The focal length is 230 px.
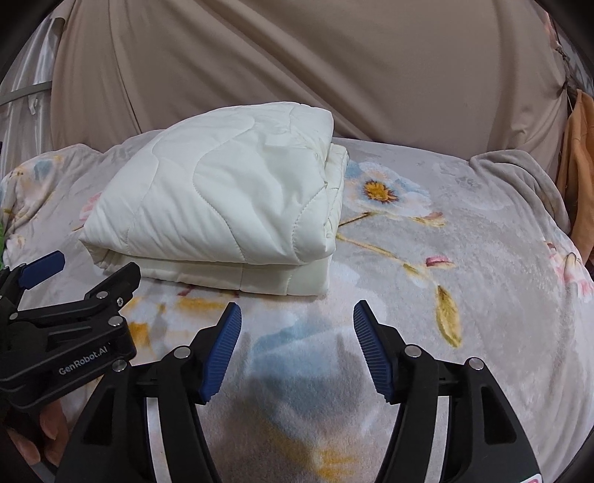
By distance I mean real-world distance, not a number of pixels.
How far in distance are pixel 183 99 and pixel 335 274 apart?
1.787 feet

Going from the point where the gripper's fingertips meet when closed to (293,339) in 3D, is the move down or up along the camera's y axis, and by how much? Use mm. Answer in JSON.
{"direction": "down", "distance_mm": 29}

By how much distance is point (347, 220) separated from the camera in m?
0.269

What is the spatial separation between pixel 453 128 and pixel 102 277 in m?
0.742

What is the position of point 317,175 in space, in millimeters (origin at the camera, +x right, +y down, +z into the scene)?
(12, -45, 136)

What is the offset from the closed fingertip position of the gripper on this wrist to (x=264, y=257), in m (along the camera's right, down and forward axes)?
(-0.022, -0.031, 0.007)

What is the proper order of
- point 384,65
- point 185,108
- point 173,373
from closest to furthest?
point 173,373
point 384,65
point 185,108

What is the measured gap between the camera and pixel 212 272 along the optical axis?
170 mm

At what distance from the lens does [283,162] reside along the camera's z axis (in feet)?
0.468

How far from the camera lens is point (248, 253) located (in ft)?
0.451

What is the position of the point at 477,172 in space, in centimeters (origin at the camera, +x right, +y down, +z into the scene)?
(43.3, -18.4, 40.8)

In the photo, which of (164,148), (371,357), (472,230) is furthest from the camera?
(472,230)

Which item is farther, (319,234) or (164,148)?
(164,148)

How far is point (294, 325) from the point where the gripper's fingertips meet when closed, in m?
0.043

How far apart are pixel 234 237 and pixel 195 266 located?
5.8cm

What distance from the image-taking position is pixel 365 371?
0.138 m

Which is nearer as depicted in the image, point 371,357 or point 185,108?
point 371,357

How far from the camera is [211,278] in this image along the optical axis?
17.3 cm

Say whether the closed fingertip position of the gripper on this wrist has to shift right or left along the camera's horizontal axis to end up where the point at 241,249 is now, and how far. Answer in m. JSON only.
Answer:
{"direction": "left", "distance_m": 0.035}

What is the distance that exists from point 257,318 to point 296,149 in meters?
0.127

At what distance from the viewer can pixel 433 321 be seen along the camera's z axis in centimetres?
16.5

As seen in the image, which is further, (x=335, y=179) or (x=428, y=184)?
(x=428, y=184)

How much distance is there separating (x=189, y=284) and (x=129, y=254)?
0.062 m

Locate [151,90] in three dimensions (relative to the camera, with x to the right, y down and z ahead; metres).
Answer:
(-0.379, -0.409, 0.393)

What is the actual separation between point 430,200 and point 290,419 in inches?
13.78

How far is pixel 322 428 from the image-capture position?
0.359 ft

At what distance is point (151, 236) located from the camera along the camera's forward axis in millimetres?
144
